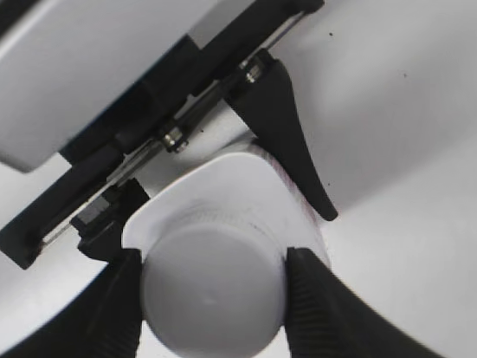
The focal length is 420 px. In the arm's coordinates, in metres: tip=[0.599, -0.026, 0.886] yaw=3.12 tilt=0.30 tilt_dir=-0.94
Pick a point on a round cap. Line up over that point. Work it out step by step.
Round cap: at (210, 295)
Going straight down, the gripper lands at: (215, 281)
Gap right in the image ~ 0.002 m
Gap up in the image ~ 0.004 m
Image right, in the arm's axes = (cos(yaw), sin(yaw)) = (cos(3.12), sin(3.12)) = (-1.000, 0.022)
Image up, in the arm's axes = (-sin(yaw), cos(yaw)) = (-0.022, -1.000)
Move = gap right * image right + gap up * image up = 0.002 * (-1.000, 0.022) + 0.004 * (-0.022, -1.000) = (-0.002, -0.004) m
New position = tip + move = (0.599, -0.026) + (-0.002, -0.004) = (0.597, -0.030) m
Distance to move = sqrt((-0.002)**2 + (-0.004)**2) = 0.004 m
Lined up before the move (within 0.02 m)? 0.004 < 0.02, so yes
